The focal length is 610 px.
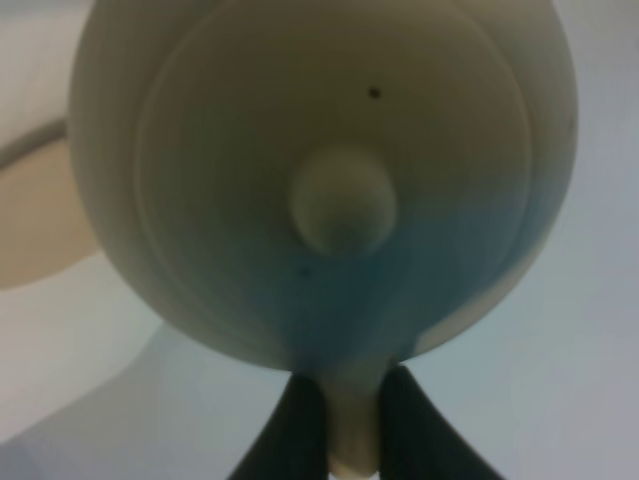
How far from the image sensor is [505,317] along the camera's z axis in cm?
42.4

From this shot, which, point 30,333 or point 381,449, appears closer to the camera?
point 381,449

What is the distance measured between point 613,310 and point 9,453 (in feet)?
1.653

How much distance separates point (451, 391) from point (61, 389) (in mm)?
326

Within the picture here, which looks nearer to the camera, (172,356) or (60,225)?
(60,225)

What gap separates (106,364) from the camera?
549 mm

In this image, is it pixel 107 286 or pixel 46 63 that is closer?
pixel 46 63

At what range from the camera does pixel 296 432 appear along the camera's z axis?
9.1cm

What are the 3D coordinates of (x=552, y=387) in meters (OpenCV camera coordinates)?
(0.159, 0.101, 0.422)

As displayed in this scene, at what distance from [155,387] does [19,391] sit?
0.510 ft

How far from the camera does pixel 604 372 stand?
39.6 centimetres

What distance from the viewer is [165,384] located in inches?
23.60

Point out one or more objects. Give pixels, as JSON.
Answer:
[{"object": "light-tan teapot", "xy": [329, 150]}]

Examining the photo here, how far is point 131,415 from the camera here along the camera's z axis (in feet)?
1.901

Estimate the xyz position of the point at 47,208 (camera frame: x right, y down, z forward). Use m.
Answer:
(-0.113, -0.013, 0.252)

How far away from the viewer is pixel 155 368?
0.606 meters

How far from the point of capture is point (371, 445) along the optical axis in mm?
106

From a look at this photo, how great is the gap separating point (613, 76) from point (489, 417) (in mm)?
259
